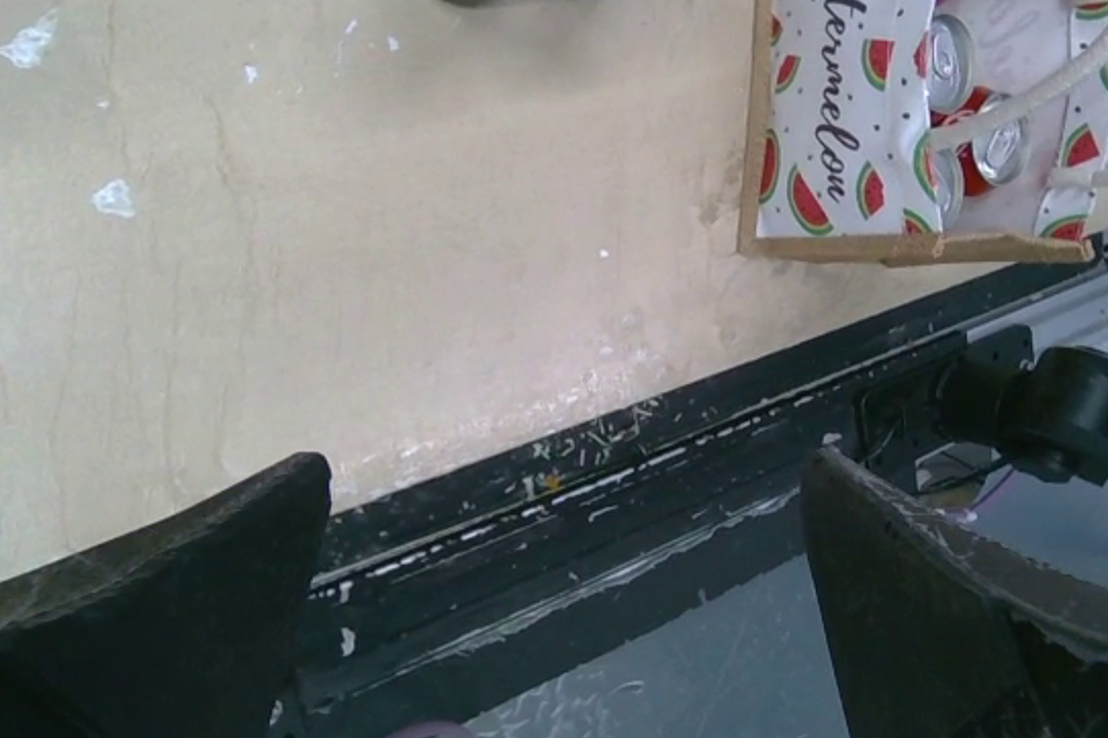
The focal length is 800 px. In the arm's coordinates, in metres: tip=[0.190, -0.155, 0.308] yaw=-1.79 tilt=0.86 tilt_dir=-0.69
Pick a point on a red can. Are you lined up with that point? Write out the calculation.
Red can: at (990, 164)
Going straight down, the gripper lands at: (312, 337)
Error right in the picture ≈ 0.362 m
Error up in the picture ≈ 0.098 m
Picture right, in the arm's axes = (cos(yaw), sin(yaw)) = (cos(-1.79), sin(-1.79)) = (-0.217, -0.976)
Picture up, in the arm's axes = (-sin(yaw), cos(yaw)) = (0.976, -0.217)
Move = error right × picture right + error up × picture up = 0.362 × (-0.217, -0.976) + 0.098 × (0.976, -0.217) = (0.017, -0.375) m
Target = tip + move = (0.190, -0.155) + (0.017, -0.375) = (0.207, -0.530) m
Length of the move = √(0.017² + (-0.375)²) = 0.375 m
Lined up (within 0.02 m)? 0.375 ≥ 0.02, so no
